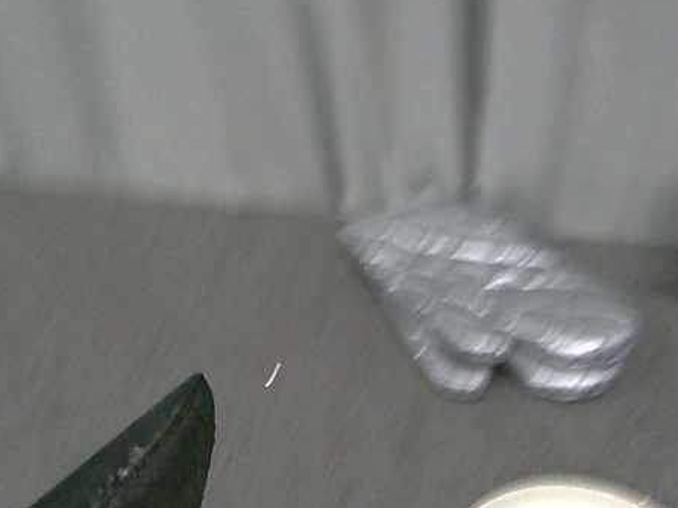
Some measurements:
So how far away from us is the surface at x=615, y=407 in this picture, in inches?
Answer:
17.4 in.
the camera and the surface at x=639, y=238 less than 12 in apart? (Y/N)
Answer:
N.
The surface at x=231, y=352: more than 14 in from the lens or not? (Y/N)
Answer:
Y.
Estimate the camera's range to the surface at x=398, y=9. Use inches.
Answer:
21.7 in.
Note to self: check how much farther the surface at x=131, y=122 is from the camera than the surface at x=329, y=25. Use inches.
Answer:
3.8 in.
Find the depth of the surface at x=244, y=357. Use inches.
Answer:
19.5 in.
what's the real distance the surface at x=329, y=25 to the surface at x=231, y=352
Use inches.
Answer:
12.5 in.
